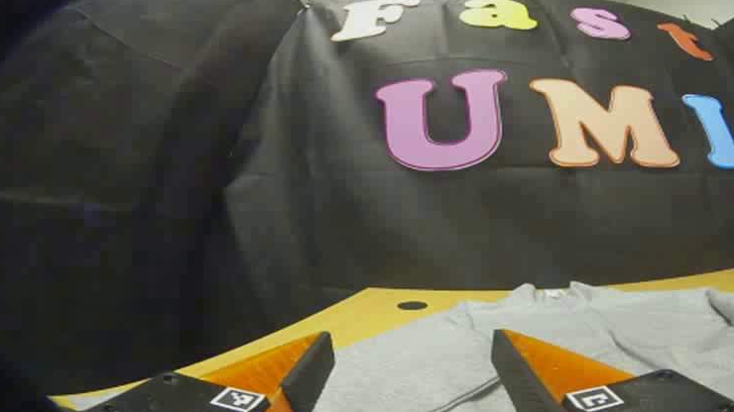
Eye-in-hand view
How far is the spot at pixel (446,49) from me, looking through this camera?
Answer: 68.1cm.
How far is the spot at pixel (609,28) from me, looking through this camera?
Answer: 56.0cm.
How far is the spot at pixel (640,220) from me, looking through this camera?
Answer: 51.2cm.
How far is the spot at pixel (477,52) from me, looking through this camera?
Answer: 65.6cm.
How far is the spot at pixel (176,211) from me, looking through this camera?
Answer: 58.3cm.
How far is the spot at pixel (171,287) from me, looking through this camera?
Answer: 56.2cm.
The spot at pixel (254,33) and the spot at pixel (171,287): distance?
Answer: 72.8cm.
